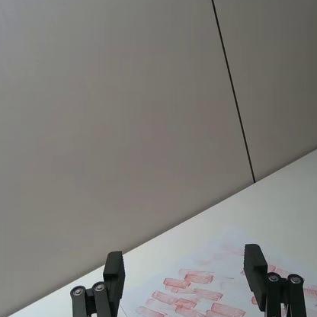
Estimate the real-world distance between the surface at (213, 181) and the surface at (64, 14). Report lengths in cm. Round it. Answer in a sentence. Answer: They're about 37 cm apart.
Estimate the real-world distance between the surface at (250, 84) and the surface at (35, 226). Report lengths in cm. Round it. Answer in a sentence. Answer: They're about 44 cm apart.
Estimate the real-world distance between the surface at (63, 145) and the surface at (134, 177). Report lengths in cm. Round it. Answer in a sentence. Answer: They're about 12 cm apart.
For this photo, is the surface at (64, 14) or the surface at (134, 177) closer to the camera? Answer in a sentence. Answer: I'd say the surface at (64, 14).
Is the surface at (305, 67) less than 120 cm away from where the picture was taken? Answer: yep
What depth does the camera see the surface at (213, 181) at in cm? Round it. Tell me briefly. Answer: 56 cm from the camera.
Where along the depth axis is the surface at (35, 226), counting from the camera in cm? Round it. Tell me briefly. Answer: 43 cm, roughly.
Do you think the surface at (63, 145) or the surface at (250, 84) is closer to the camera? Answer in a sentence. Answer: Pretty sure it's the surface at (63, 145).
